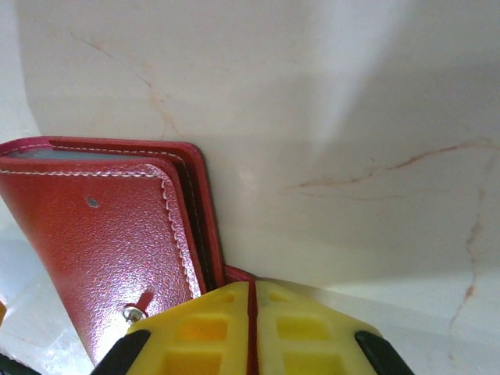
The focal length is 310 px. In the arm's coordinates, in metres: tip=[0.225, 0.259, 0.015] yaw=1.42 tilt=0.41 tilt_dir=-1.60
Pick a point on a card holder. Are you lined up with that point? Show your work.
Card holder: pixel (109, 242)
Spot straight below the gripper: (256, 289)
Error right in the image ≈ -0.040 m
Error up in the image ≈ 0.017 m
Image right, in the arm's axes = (cos(yaw), sin(yaw)) = (cos(1.42), sin(1.42)) = (0.150, 0.989)
Image up, in the arm's axes = (-sin(yaw), cos(yaw)) = (-0.989, 0.150)
Move = error right × image right + error up × image up = -0.040 × (0.150, 0.989) + 0.017 × (-0.989, 0.150) = (-0.023, -0.037) m
New position = tip + move = (0.225, 0.259) + (-0.023, -0.037) = (0.202, 0.222) m
Distance to move = √((-0.023)² + (-0.037)²) = 0.044 m
Lined up (within 0.02 m)? 0.044 ≥ 0.02, so no
